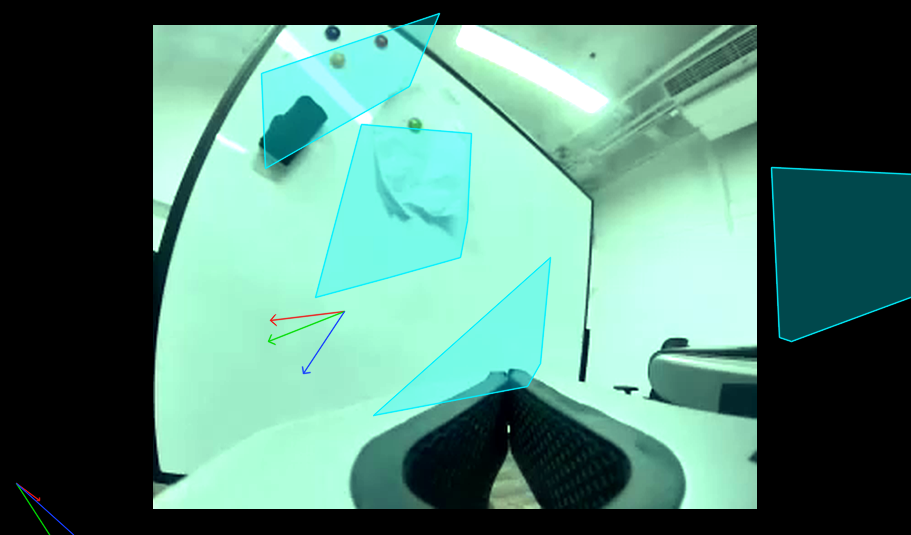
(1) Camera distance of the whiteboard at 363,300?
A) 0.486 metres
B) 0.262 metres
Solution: A)
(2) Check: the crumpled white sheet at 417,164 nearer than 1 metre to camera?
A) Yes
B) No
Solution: A)
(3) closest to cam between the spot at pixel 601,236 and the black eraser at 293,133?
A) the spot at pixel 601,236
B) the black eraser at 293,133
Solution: B)
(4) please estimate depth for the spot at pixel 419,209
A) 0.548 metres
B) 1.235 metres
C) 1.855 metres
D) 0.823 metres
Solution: A)
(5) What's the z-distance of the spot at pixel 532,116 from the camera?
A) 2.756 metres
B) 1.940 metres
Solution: A)
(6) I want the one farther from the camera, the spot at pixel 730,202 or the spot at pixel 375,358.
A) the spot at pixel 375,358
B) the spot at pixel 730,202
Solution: B)
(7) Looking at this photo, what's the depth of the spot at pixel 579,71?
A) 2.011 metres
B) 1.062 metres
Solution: A)
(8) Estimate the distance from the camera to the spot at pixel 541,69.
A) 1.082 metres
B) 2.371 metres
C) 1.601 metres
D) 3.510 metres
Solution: C)
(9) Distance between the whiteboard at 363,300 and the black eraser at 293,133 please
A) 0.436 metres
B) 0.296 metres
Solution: B)
